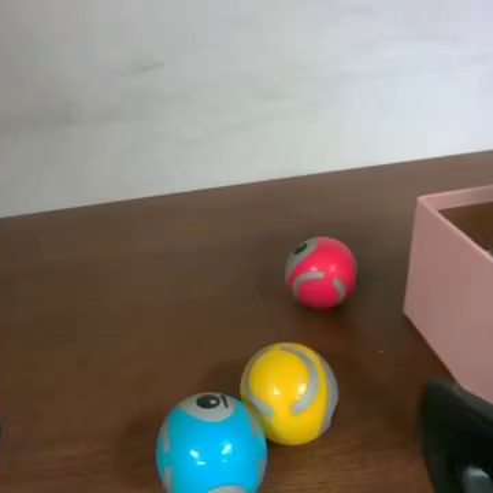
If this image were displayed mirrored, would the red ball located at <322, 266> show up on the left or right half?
Left.

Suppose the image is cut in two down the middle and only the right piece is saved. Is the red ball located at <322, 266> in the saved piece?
Yes.

